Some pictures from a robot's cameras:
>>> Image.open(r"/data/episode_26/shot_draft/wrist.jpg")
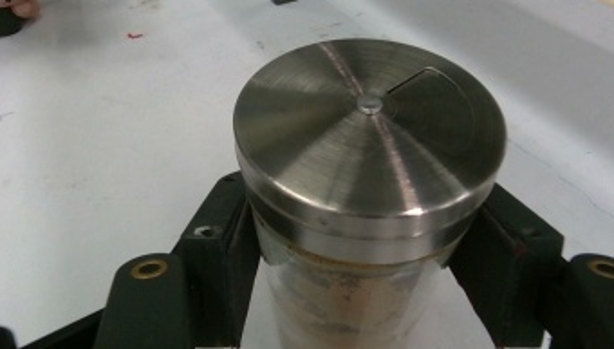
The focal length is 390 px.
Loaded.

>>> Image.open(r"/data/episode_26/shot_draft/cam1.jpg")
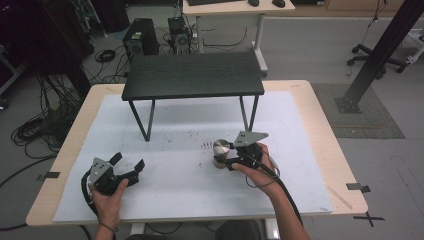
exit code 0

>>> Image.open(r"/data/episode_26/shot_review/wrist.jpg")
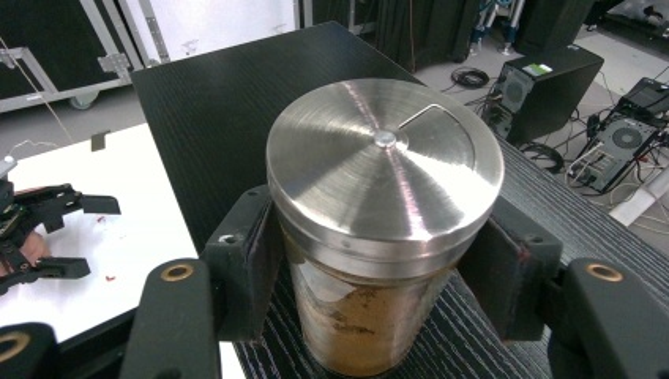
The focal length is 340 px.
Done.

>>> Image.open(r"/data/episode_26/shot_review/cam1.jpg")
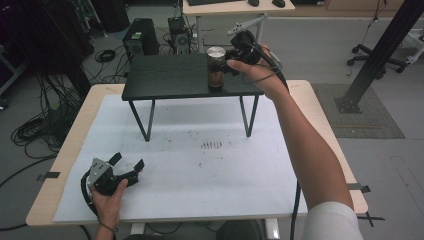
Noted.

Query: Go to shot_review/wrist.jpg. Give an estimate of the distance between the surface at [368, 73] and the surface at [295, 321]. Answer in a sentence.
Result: The surface at [295, 321] lies at a distance from the surface at [368, 73] of about 210 millimetres.
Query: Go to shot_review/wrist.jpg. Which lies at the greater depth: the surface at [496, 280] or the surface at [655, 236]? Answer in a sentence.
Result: Ranking the surface at [496, 280] and the surface at [655, 236] by depth, the farther comes out as the surface at [655, 236].
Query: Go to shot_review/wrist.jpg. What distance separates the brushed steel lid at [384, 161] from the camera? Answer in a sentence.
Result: From where the picture was taken, the brushed steel lid at [384, 161] is about 59 millimetres away.
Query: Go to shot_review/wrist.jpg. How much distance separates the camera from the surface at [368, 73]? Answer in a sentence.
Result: The surface at [368, 73] has a depth from the camera of 283 millimetres.
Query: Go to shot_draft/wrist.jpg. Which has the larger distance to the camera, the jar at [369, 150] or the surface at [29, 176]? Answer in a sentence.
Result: When the jar at [369, 150] and the surface at [29, 176] are compared by camera distance, the farther is the surface at [29, 176].
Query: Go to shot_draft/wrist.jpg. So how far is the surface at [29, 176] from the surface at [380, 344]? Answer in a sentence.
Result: The distance of the surface at [29, 176] from the surface at [380, 344] is about 196 millimetres.
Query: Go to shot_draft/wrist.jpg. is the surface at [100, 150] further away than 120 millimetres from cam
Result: yes
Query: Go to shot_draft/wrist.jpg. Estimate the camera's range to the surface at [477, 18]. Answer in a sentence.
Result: Seen from the camera, the surface at [477, 18] lies at a depth of 305 millimetres.
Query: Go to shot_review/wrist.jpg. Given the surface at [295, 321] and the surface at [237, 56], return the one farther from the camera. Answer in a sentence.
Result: Of the surface at [295, 321] and the surface at [237, 56], the one farther from the camera is the surface at [237, 56].
